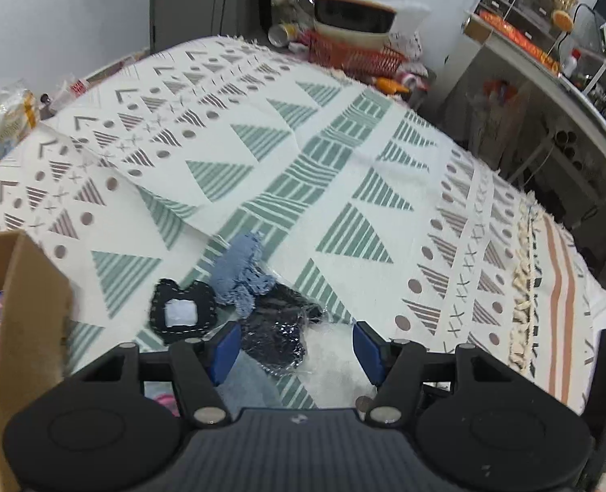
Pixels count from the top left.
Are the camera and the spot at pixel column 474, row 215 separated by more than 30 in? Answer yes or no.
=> no
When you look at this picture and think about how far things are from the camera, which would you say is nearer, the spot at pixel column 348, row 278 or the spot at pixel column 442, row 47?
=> the spot at pixel column 348, row 278
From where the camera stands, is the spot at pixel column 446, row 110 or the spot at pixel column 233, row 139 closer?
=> the spot at pixel column 233, row 139
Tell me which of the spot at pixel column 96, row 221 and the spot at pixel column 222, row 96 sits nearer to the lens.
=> the spot at pixel column 96, row 221
